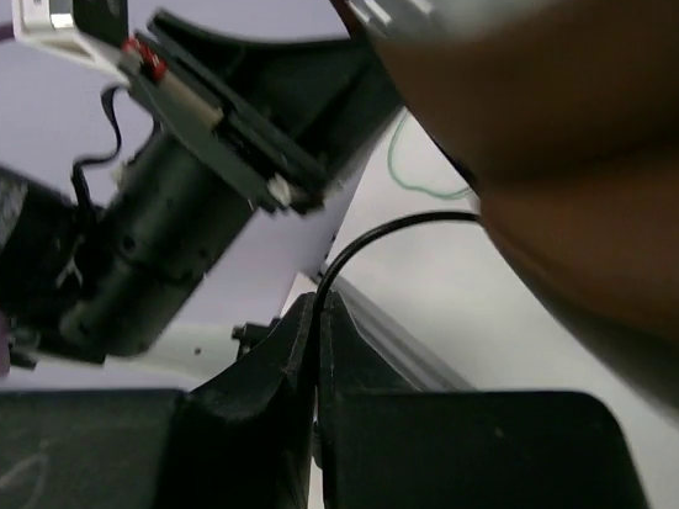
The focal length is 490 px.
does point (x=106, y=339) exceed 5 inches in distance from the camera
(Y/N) Y
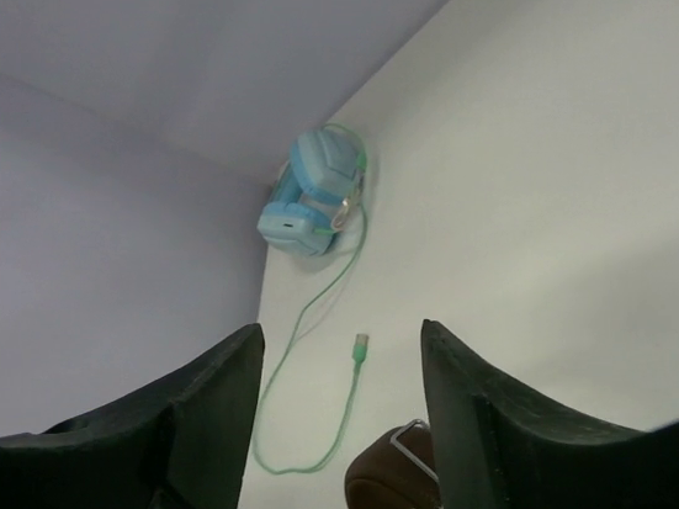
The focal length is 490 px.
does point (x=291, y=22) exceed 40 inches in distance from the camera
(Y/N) N
